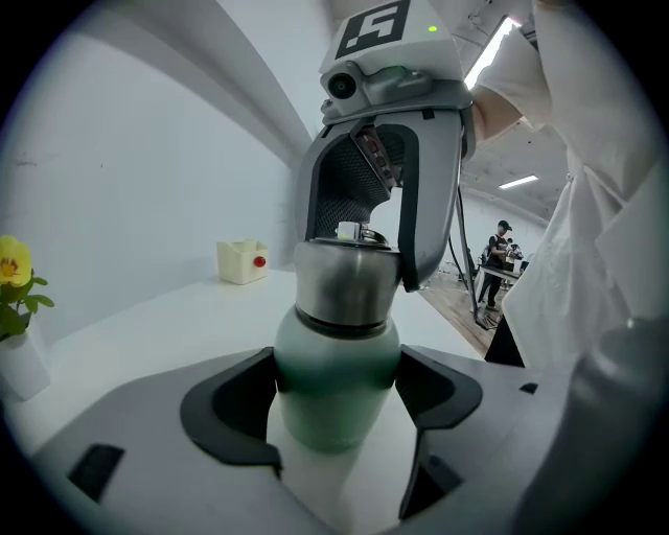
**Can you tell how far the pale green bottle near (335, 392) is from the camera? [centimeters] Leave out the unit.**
7.1

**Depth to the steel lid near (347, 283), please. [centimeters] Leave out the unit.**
6.8

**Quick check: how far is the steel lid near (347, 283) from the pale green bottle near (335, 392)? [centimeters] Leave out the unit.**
6.0

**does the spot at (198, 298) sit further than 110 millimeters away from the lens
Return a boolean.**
True

